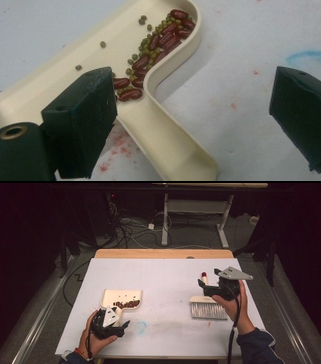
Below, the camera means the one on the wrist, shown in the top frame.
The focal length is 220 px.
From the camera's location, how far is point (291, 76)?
3.45 inches

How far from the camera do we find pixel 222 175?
12.3 centimetres

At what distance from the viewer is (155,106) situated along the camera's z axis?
15.8 cm

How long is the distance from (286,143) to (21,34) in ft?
0.897

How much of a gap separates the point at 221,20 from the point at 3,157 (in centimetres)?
16.7

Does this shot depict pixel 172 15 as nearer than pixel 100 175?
No

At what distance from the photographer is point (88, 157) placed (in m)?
0.082

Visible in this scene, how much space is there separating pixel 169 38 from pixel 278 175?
12.2 centimetres

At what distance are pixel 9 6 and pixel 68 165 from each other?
11.46 inches

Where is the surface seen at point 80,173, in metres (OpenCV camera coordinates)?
(-0.027, 0.029, 0.079)

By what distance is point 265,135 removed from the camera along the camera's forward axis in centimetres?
12.6

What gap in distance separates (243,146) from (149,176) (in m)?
0.059

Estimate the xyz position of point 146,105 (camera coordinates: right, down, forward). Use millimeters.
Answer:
(-9, 11, 161)

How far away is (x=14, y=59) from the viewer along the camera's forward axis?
236mm

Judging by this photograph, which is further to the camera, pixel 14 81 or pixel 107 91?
pixel 14 81

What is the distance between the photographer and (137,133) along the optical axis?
153mm

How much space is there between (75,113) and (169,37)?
0.120 m

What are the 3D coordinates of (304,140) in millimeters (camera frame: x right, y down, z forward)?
(56, 19, 81)

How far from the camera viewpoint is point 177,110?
0.499ft

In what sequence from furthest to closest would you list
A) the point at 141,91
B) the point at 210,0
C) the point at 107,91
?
the point at 210,0 > the point at 141,91 > the point at 107,91

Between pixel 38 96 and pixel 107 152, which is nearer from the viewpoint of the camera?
pixel 107 152

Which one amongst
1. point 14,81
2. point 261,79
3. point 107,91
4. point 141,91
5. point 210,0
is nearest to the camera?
point 107,91

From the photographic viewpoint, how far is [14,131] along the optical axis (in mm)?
75
